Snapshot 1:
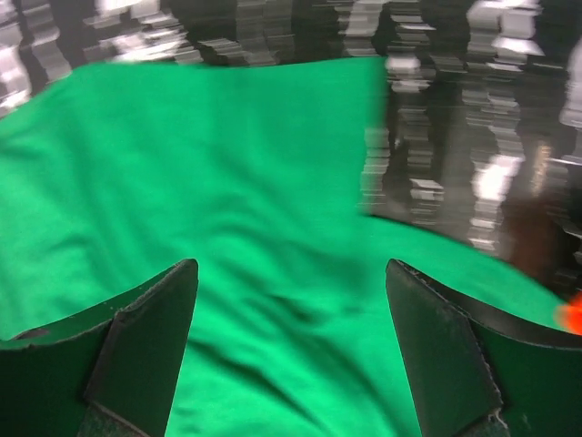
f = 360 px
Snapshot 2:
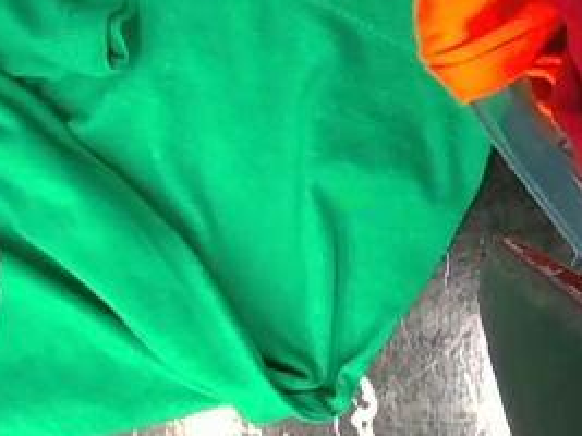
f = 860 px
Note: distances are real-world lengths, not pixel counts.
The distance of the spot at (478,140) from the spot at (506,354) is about 19.9 cm.
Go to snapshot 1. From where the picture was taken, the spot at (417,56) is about 19.2 cm away.
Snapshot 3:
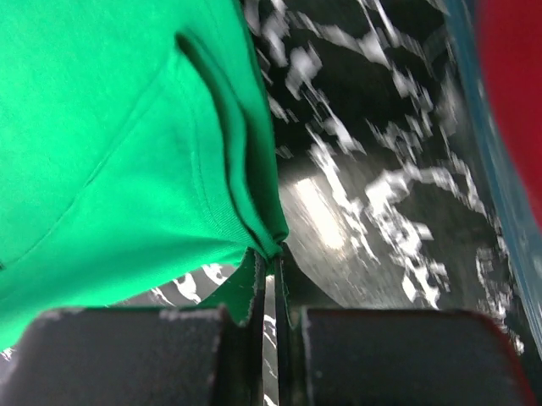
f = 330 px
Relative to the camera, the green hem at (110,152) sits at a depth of 21.8 cm.
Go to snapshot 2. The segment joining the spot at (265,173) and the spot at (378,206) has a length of 4.8 cm.
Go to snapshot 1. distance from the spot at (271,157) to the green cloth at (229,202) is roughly 4.2 cm
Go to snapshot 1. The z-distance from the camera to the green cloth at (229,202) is 23.7 cm.
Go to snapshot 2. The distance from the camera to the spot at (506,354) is 13.9 cm.
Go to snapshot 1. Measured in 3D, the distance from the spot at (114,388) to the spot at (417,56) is 20.1 cm.
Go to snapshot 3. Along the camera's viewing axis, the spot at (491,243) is 17.3 cm out.
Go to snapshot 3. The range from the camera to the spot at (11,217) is 27.3 cm.
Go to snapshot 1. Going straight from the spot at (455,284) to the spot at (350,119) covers 12.4 cm.
